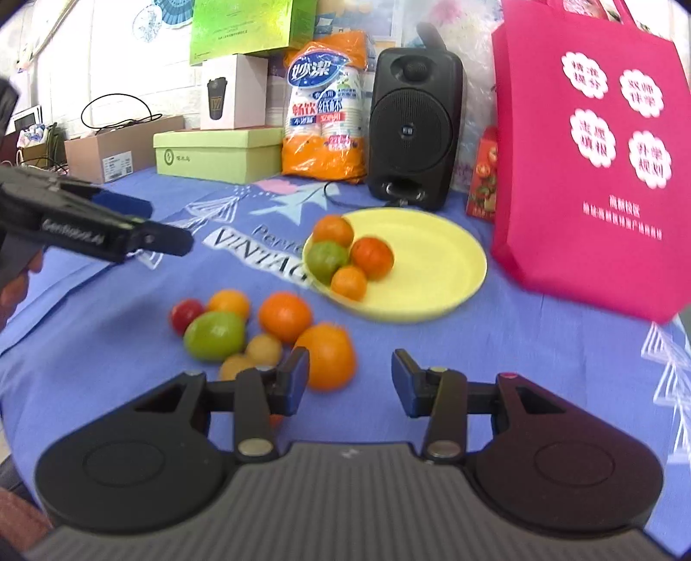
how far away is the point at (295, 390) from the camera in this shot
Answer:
98 mm
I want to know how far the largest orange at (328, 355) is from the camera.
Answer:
189 mm
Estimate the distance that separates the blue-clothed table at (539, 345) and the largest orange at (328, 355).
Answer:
181 mm
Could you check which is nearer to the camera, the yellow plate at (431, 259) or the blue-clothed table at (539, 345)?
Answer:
The blue-clothed table
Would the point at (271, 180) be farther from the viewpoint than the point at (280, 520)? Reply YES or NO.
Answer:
YES
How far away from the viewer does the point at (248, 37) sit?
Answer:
436 mm
